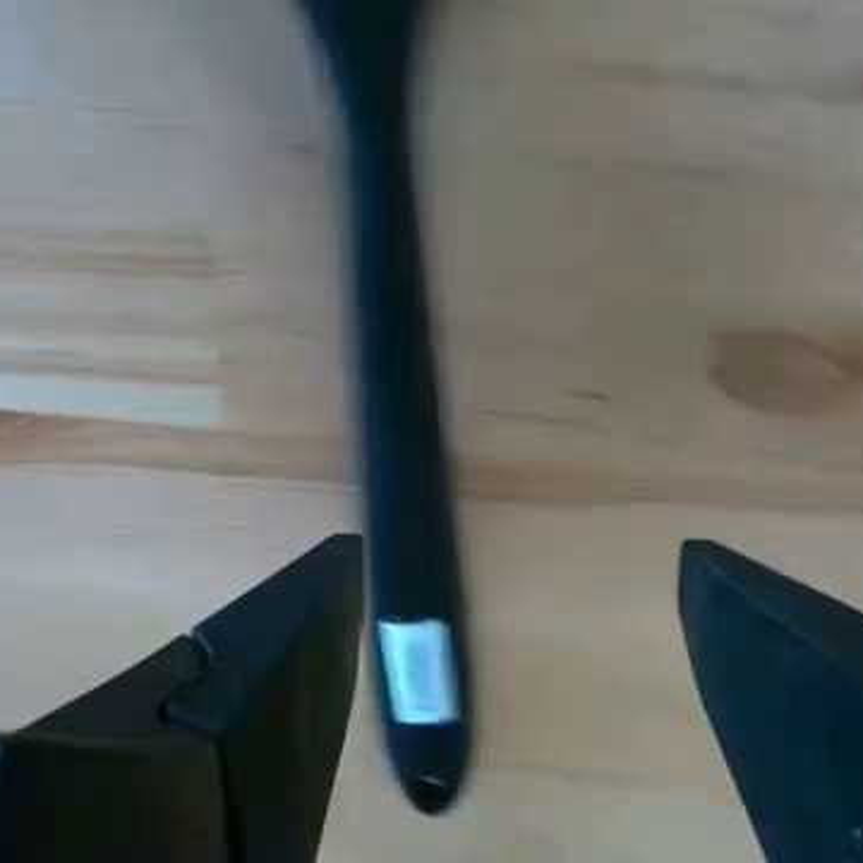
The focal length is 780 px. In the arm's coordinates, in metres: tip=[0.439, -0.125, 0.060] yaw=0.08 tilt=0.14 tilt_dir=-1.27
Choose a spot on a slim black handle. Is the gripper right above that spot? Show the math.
Slim black handle: pixel (394, 456)
Going straight down, the gripper lands at: (488, 421)
Offset right in the image ≈ -0.019 m
Offset up in the image ≈ -0.006 m
Image right, in the arm's axes = (cos(yaw), sin(yaw)) = (cos(0.08), sin(0.08)) = (0.997, 0.080)
Image up, in the arm's axes = (-sin(yaw), cos(yaw)) = (-0.080, 0.997)
Move = offset right * image right + offset up * image up = -0.019 * (0.997, 0.080) + (-0.006) * (-0.080, 0.997) = (-0.018, -0.008) m
New position = tip + move = (0.439, -0.125) + (-0.018, -0.008) = (0.421, -0.133) m
Distance to move = sqrt((-0.018)^2 + (-0.008)^2) = 0.01970 m
Lined up (within 0.02 m)? 0.01970 < 0.02, so yes
